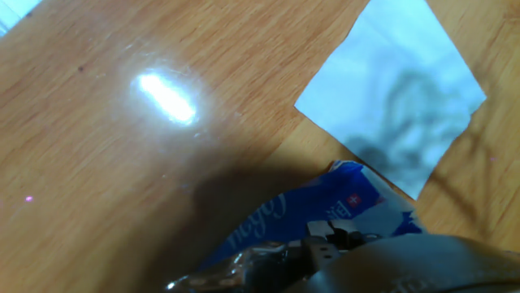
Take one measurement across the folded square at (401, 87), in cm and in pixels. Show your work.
Physical span ≈ 11.6 cm
Edges: (353, 153), (444, 31)
Apparent span = √((444 − 353)² + (153 − 31)²) = 152 px
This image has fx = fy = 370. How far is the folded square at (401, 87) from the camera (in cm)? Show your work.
Distance from the camera = focal length × physical span / apparent span = 370 × 11.6 / 152 = 28.2 cm
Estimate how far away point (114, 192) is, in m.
0.23
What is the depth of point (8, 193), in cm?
21.6
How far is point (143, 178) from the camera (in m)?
0.23
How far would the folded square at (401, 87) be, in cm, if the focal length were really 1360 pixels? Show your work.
Distance from the camera = focal length × physical span / apparent span = 1360 × 11.6 / 152 = 103.8 cm
